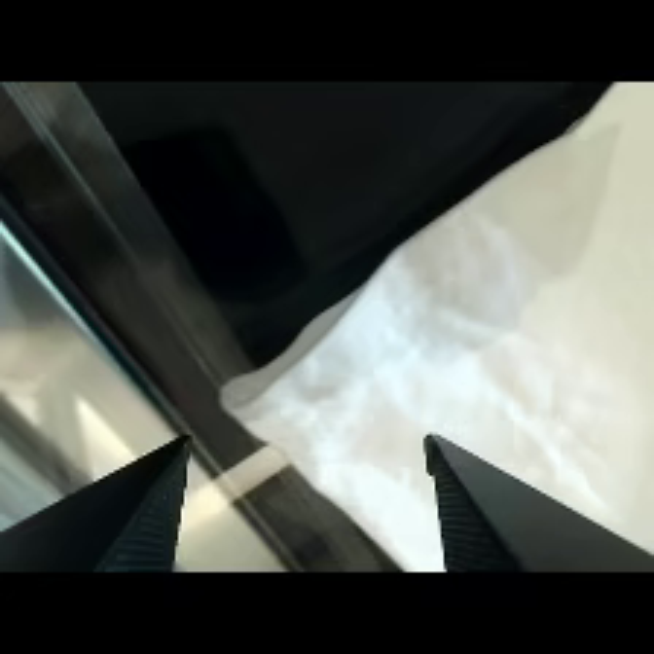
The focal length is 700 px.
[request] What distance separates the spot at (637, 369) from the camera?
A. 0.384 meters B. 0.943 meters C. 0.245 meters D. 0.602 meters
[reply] C.
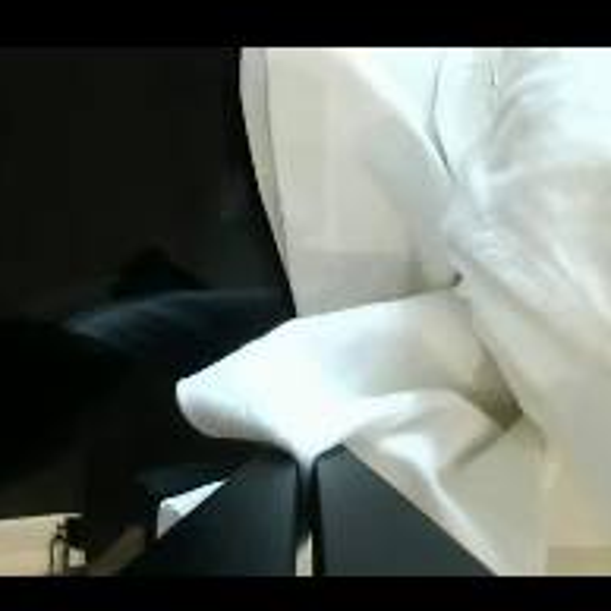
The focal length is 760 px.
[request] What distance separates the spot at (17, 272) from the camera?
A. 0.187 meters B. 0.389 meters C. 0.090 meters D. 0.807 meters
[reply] A.
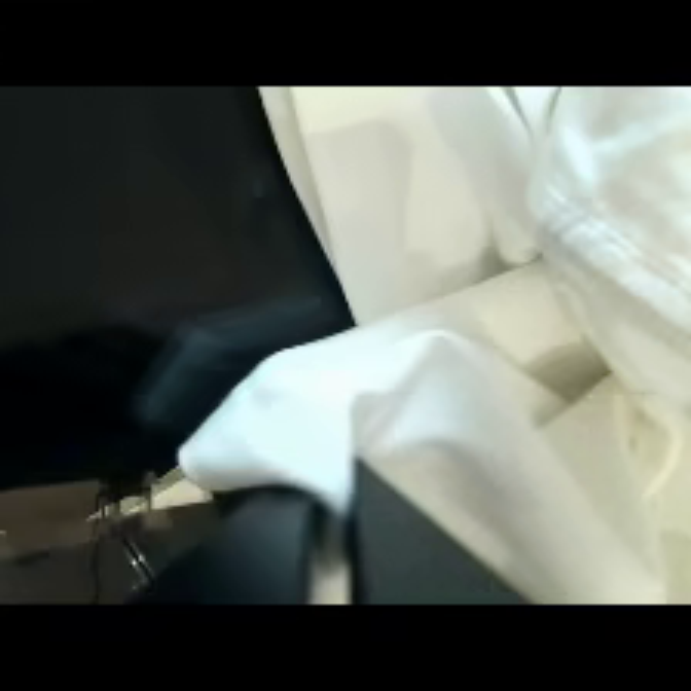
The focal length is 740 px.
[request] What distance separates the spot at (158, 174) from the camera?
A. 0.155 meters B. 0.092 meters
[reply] A.
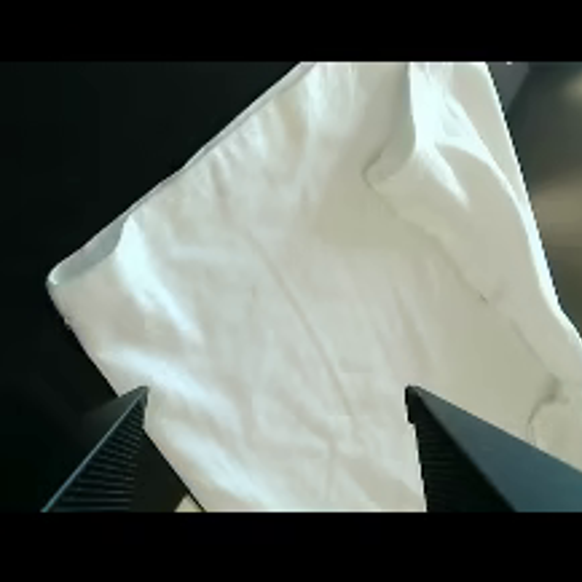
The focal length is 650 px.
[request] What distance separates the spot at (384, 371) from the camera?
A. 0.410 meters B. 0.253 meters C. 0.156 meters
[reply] A.
